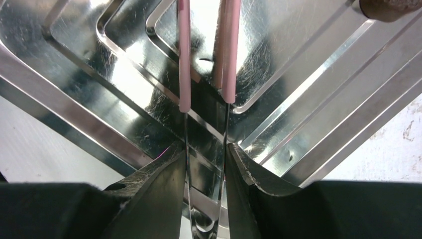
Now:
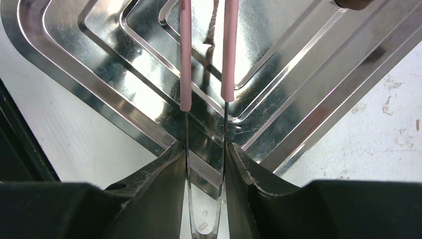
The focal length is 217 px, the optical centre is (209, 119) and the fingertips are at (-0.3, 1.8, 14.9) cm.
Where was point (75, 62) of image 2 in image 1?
[42, 82]
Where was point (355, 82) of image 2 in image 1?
[377, 108]
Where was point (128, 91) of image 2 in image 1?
[109, 115]
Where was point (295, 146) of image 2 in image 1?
[303, 175]
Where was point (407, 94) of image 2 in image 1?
out of view
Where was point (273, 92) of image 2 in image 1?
[282, 116]
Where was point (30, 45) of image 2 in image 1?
out of view
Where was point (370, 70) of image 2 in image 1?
[396, 94]
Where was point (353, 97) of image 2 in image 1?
[374, 124]
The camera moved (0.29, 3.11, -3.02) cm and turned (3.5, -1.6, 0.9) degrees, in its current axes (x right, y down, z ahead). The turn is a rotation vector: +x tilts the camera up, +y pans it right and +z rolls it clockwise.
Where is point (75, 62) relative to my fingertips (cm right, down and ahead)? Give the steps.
Same point in image 1: (42, 82)
Lens distortion: small
Corrected for the turn = (42, 82) rotated by (-3.5, 1.6, -0.9) degrees = (52, 99)
Shift in y = 99 - 62 = 37 px
Pixels from centre = 99 - 119 = -20 px
Depth = (focal length × move down - pixels from centre × move ahead) / shift = (217 × 3.11 - (-20) × (-3.02)) / 37 = (674.87 - 60.4) / 37 = 614.47 / 37 = 16.6 cm
Right of the camera ≈ -10.4 cm
Down from the camera ≈ -4.3 cm
From the fingertips = (right, down, depth) - fingertips = (-10.4, -4.3, 16.6) - (-0.3, 1.8, 14.9) = (-10.1, -6.1, 1.7) cm
If I closed now, would that point be between the fingertips? no
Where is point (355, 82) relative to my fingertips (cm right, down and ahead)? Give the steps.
Same point in image 1: (377, 108)
Lens distortion: small
Corrected for the turn = (377, 108) rotated by (-3.5, 1.6, -0.9) degrees = (387, 118)
Shift in y = 118 - 82 = 36 px
Pixels from centre = 118 - 119 = -1 px
Depth = (focal length × move down - pixels from centre × move ahead) / shift = (217 × 3.11 - (-1) × (-3.02)) / 36 = (674.87 - 3.02) / 36 = 671.85 / 36 = 18.7 cm
Right of the camera ≈ 12.8 cm
Down from the camera ≈ -3.2 cm
From the fingertips = (right, down, depth) - fingertips = (12.8, -3.2, 18.7) - (-0.3, 1.8, 14.9) = (13.1, -5.0, 3.8) cm
If I closed now, would that point be between the fingertips? no
